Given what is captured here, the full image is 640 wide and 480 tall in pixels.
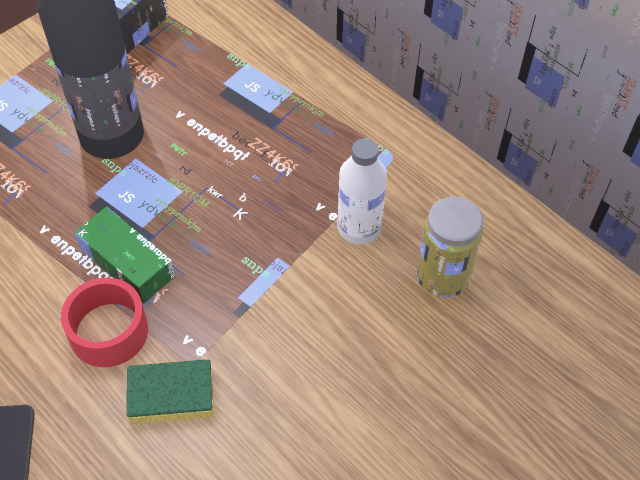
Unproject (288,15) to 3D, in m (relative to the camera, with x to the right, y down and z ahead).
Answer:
(-0.047, -0.337, 1.413)

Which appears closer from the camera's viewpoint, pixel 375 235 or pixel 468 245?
pixel 468 245

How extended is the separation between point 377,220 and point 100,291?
34.3cm

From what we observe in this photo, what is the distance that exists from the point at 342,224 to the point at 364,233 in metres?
0.030

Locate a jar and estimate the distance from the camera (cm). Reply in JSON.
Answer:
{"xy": [449, 246], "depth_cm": 105.3}

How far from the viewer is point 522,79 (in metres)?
1.422

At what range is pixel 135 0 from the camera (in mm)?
1330

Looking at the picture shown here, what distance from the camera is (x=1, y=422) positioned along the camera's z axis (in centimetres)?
104.3

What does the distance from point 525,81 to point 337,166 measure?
0.359m

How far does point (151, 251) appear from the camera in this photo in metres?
1.131

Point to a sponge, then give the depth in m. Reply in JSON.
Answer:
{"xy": [169, 391], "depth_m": 1.046}

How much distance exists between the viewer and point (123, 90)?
117.8 centimetres

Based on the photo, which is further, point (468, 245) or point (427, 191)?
point (427, 191)

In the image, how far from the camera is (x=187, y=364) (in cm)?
106.4

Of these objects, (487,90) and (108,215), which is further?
(487,90)

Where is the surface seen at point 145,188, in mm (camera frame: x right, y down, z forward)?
(-228, -67, 1232)

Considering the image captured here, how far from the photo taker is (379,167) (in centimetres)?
109.2

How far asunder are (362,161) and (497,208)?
0.241 meters

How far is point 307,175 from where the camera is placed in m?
1.246
